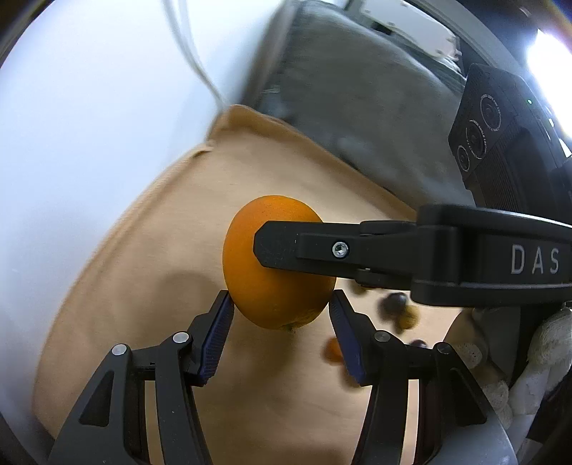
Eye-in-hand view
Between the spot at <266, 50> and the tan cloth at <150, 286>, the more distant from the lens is the spot at <266, 50>.
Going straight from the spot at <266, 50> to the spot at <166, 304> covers eleven inches.
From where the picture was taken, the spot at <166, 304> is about six inches away.
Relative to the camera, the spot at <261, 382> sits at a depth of five inches.
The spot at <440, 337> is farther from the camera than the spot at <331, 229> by six inches.
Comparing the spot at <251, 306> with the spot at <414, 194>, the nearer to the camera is the spot at <251, 306>.
